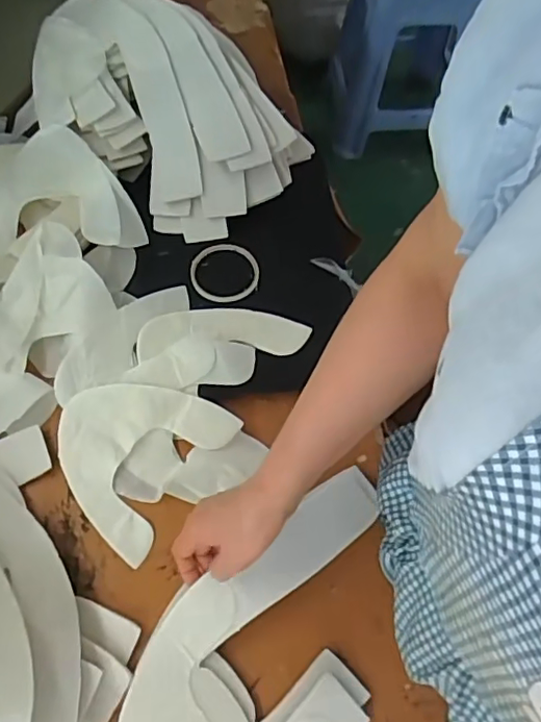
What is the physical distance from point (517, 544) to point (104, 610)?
42.4 centimetres

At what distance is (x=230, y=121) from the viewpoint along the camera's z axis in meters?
0.723

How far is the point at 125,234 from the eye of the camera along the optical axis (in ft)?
2.383

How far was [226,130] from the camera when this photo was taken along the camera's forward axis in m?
0.718

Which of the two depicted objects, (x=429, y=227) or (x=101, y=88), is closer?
(x=429, y=227)

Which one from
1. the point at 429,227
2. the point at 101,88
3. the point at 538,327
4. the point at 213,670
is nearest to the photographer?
the point at 538,327

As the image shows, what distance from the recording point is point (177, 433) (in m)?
0.626

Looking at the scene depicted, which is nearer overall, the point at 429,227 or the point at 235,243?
the point at 429,227

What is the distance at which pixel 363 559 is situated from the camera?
579mm

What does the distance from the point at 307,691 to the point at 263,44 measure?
0.912m

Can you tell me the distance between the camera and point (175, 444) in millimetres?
629

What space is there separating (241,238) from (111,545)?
398 mm

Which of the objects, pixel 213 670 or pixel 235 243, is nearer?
pixel 213 670

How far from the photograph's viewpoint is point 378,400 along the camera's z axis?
0.462 m

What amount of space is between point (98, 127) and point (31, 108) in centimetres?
10.4

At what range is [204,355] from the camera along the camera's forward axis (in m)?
0.641

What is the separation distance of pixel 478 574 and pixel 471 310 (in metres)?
0.124

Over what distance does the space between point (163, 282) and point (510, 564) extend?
539 millimetres

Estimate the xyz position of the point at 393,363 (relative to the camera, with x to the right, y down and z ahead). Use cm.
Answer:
(9.2, 0.2, 44.8)

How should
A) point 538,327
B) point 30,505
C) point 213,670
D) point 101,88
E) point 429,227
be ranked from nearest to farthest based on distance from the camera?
point 538,327 → point 429,227 → point 213,670 → point 30,505 → point 101,88

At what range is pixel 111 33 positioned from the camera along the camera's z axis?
0.736 metres

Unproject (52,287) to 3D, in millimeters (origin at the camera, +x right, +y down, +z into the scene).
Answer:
(-252, -85, 662)

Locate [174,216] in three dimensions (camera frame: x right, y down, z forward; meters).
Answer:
(-0.124, -0.186, 0.749)
